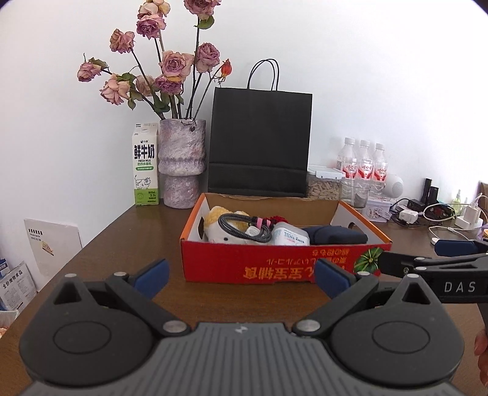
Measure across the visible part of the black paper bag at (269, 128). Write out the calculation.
Actual span ≈ 24.8 cm
Edge pixels: (211, 124), (310, 131)
Apparent span = √((310 − 211)² + (131 − 124)²) = 99 px
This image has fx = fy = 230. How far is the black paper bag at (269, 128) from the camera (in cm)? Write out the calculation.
Depth = focal length × actual span ÷ apparent span = 230 × 24.8 ÷ 99 = 57.6 cm
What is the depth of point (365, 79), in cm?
59.0
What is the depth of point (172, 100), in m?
0.503
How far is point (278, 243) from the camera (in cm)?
32.6
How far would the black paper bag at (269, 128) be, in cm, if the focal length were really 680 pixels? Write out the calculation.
Depth = focal length × actual span ÷ apparent span = 680 × 24.8 ÷ 99 = 170.3 cm
